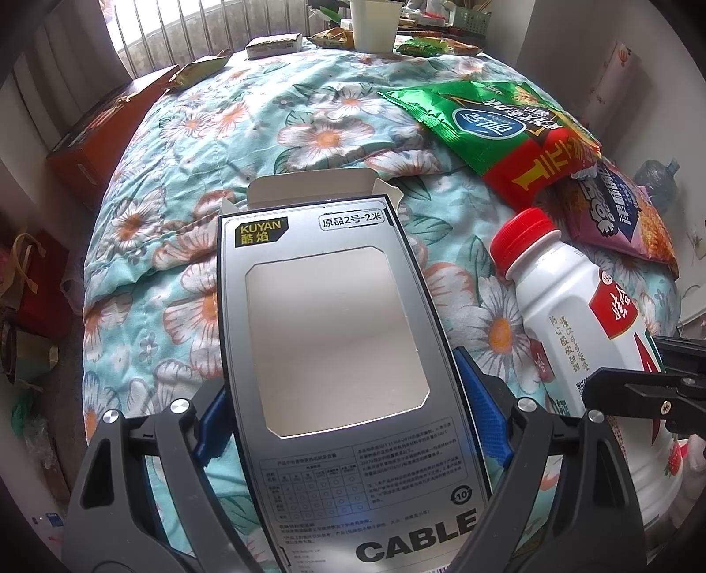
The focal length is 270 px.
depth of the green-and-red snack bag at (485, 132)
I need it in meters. 0.150
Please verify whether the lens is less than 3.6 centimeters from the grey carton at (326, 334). no
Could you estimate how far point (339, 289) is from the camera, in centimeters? 9.9
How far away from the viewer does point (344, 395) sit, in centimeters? 8.2
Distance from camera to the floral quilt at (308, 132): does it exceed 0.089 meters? yes
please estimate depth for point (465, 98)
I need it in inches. 7.3
